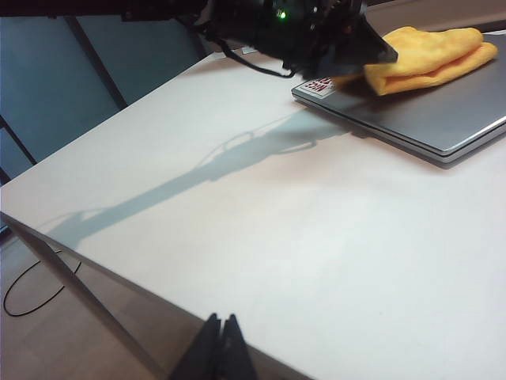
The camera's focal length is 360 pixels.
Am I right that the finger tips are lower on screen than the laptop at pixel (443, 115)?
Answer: Yes.
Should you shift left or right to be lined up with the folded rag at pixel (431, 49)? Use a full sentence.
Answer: Aligning the TCP with the folded rag at pixel (431, 49) requires a shift to the right.
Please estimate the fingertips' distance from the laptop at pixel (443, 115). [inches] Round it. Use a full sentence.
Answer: The distance from the fingertips to the laptop at pixel (443, 115) is 14 inches.
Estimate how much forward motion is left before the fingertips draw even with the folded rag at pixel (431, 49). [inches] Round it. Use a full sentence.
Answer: In the pointing direction, the distance still to close between the jaws and the folded rag at pixel (431, 49) is 16 inches.
